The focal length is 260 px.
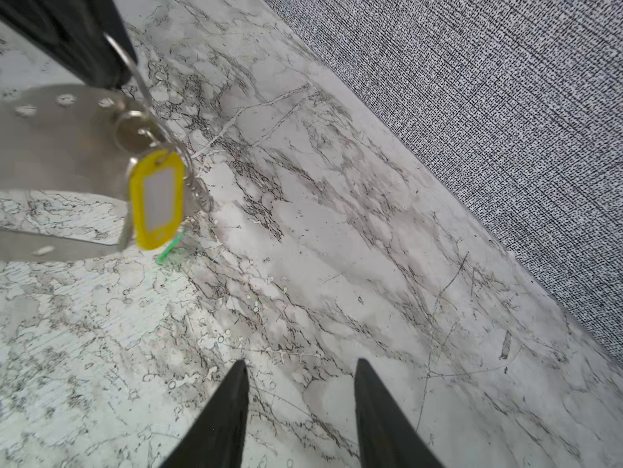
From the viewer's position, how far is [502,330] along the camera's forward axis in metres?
0.358

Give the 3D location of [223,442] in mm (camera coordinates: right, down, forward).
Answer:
(-22, 49, 68)

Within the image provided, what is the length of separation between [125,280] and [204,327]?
0.268 feet

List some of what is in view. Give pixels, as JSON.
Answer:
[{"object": "yellow tag", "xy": [157, 198]}, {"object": "keyring", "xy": [42, 162]}, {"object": "keys", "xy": [134, 130]}]

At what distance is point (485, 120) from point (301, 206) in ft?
1.103

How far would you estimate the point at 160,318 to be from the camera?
0.230 m

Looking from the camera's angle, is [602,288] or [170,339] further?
[602,288]

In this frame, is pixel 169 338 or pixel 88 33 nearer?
pixel 88 33

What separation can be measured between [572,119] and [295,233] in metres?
0.402

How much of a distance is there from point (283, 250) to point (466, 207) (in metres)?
0.378

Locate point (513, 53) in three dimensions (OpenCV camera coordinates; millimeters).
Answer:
(286, -239, 372)

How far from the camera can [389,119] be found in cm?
53.1

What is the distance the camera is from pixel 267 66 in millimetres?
462

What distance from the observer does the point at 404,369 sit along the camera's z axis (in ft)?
0.942

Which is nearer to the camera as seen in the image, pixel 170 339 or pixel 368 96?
pixel 170 339

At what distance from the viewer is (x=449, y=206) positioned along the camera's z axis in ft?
1.461

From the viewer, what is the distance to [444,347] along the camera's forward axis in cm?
31.6

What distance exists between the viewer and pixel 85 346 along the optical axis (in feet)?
0.670
